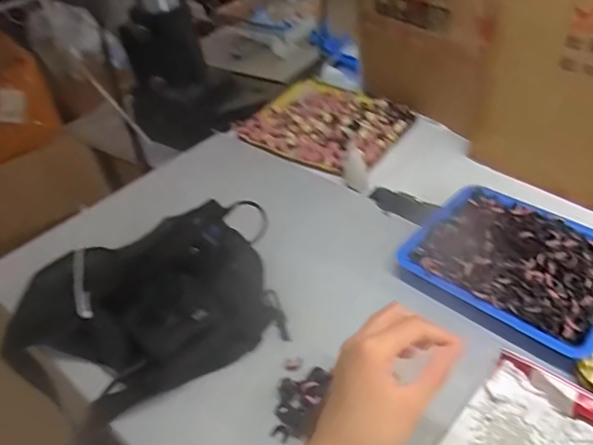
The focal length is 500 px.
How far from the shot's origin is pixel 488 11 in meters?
0.59

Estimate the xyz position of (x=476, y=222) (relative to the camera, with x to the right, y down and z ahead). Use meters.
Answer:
(0.207, 0.000, 0.566)

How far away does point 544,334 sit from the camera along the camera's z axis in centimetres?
45.7

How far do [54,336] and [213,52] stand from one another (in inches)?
35.33

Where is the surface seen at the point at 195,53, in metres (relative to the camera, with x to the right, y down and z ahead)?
(-0.201, -0.340, 1.037)

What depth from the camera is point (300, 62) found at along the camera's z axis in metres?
1.14

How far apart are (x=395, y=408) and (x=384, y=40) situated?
0.60 m

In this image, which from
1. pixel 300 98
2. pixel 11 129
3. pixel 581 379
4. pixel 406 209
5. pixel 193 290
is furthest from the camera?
pixel 11 129

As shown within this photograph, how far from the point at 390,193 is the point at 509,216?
0.16 meters

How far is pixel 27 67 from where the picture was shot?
182.3 cm

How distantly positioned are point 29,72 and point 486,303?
1842 mm

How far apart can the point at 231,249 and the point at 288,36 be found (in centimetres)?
81.1

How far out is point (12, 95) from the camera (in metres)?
1.62

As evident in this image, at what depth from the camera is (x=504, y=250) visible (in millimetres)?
537

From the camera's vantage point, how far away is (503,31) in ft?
1.94

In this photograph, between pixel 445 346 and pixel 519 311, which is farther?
pixel 519 311

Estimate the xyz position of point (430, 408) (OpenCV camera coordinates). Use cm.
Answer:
(11.9, 16.4, 43.8)

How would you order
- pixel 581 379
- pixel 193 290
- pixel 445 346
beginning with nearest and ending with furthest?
1. pixel 445 346
2. pixel 581 379
3. pixel 193 290

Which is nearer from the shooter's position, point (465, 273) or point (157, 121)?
point (465, 273)

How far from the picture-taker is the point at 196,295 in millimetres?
522

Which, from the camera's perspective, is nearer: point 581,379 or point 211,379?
point 581,379

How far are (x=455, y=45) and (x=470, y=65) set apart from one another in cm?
3.3

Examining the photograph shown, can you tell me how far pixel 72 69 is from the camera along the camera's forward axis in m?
1.77
